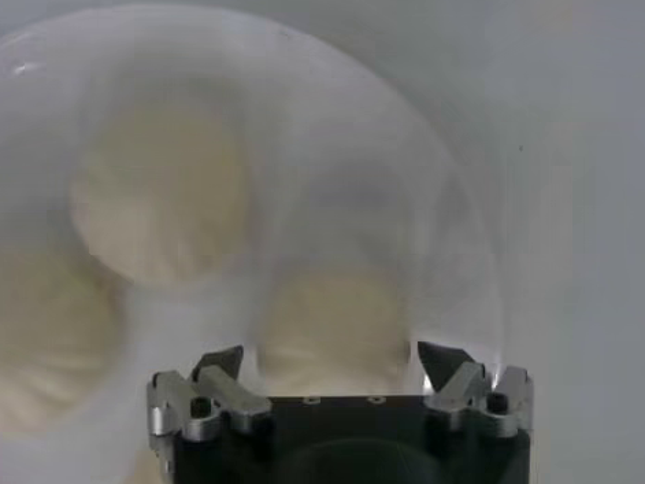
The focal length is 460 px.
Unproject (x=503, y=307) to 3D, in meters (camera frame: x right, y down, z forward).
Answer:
(0.103, 0.038, 0.261)

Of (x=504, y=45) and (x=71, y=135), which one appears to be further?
(x=504, y=45)

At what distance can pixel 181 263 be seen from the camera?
208 mm

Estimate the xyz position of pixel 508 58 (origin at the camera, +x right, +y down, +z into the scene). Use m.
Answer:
(0.103, -0.101, 0.253)

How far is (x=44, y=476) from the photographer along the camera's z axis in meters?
0.215

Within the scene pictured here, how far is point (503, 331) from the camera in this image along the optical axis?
0.858 feet

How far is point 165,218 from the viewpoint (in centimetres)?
20.3

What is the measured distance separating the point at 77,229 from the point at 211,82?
93 mm

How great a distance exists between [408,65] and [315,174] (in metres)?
0.077

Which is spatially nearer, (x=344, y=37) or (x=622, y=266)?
(x=344, y=37)

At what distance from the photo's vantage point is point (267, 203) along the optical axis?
229 mm

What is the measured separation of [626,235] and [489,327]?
104 millimetres

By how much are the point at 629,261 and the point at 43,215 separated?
325 millimetres

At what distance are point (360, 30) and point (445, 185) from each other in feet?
0.302

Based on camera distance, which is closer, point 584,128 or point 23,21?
point 23,21

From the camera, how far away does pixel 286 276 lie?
0.233 metres

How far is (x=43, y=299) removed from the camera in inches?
7.78

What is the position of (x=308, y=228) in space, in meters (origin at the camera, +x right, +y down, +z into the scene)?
(-0.007, -0.007, 0.234)

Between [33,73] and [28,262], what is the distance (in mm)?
85

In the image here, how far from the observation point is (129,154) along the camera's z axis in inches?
7.88

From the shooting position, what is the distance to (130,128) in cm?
20.3
